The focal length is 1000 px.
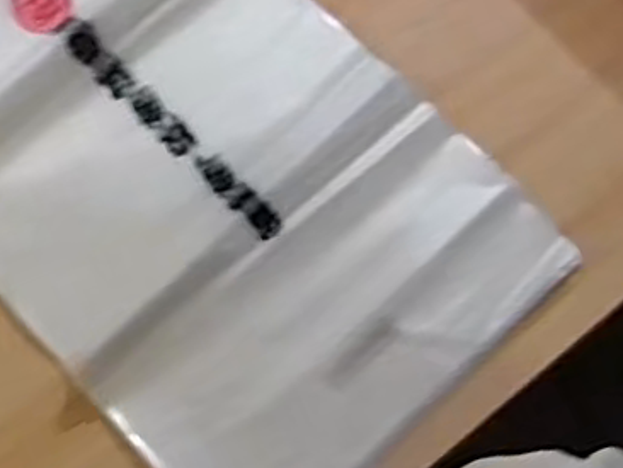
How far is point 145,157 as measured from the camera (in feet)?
2.199

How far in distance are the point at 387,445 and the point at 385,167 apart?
0.176 metres

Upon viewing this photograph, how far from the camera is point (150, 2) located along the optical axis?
0.697 m

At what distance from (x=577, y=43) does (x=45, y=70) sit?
36.1cm

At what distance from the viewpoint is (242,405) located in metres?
0.609

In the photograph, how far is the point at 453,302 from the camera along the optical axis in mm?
622

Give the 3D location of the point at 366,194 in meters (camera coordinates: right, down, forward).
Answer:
(0.036, -0.025, 0.643)

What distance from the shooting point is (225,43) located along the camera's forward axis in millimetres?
688

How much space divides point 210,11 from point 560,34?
0.241m

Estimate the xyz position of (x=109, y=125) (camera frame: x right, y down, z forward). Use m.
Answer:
(-0.132, -0.072, 0.679)

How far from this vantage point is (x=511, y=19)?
0.691 meters

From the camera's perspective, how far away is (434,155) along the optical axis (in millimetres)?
645

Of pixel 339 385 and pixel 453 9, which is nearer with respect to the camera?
pixel 339 385

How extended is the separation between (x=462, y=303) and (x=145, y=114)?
0.806 feet

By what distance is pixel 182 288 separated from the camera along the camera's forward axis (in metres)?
0.632

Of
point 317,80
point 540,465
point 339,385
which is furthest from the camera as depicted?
point 317,80

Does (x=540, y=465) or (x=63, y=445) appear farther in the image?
(x=63, y=445)

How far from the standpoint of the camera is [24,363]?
640 mm

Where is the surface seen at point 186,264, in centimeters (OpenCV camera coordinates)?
(-7.7, 1.9, 63.7)

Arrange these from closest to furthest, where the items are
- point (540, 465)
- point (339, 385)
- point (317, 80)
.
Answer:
point (540, 465)
point (339, 385)
point (317, 80)

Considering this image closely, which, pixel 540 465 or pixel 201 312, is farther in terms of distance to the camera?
pixel 201 312

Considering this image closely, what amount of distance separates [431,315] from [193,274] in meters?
0.151

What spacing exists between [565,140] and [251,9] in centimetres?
23.4
